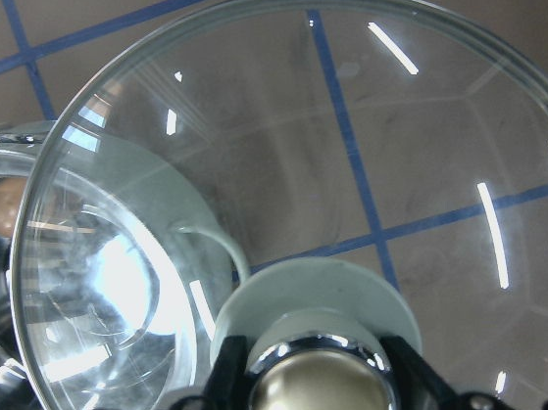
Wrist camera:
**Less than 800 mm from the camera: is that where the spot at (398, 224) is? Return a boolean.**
True

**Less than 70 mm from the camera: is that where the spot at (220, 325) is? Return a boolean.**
False

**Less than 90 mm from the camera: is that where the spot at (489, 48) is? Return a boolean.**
False

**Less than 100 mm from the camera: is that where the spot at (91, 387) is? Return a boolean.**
False

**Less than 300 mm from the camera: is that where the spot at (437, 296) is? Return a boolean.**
False

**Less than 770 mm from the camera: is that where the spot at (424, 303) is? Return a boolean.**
True

